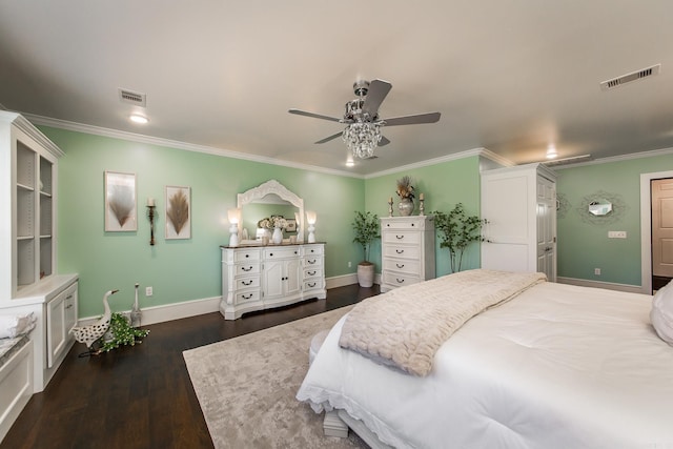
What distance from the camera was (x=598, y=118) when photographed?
2.76 m

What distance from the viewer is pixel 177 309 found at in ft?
11.3

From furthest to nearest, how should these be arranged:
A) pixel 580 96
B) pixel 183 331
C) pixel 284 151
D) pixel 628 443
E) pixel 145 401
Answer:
pixel 284 151, pixel 183 331, pixel 580 96, pixel 145 401, pixel 628 443

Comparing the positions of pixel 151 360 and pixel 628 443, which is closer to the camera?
pixel 628 443

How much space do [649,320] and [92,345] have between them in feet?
14.5

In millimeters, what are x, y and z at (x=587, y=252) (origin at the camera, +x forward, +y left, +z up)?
(4578, -4476, -507)

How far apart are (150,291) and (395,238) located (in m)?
3.70

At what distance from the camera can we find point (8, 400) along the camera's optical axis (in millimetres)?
1635

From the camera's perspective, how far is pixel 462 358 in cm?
107

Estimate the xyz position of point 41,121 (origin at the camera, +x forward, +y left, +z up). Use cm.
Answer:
(271, 311, 109)

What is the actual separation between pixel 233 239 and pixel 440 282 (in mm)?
2792

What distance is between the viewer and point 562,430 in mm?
773

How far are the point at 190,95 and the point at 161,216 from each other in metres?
1.83

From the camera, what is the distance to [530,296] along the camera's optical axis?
1907 mm

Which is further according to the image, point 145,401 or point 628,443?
point 145,401

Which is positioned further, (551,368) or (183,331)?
(183,331)

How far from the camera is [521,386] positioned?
891mm

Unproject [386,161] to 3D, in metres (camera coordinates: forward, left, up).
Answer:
(4.57, -0.89, 1.12)

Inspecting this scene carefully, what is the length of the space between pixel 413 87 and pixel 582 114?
77.4 inches

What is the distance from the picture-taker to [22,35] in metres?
1.55

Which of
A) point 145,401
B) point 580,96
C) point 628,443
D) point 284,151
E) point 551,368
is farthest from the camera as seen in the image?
point 284,151

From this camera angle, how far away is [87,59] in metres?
1.79

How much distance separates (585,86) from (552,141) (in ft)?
5.36
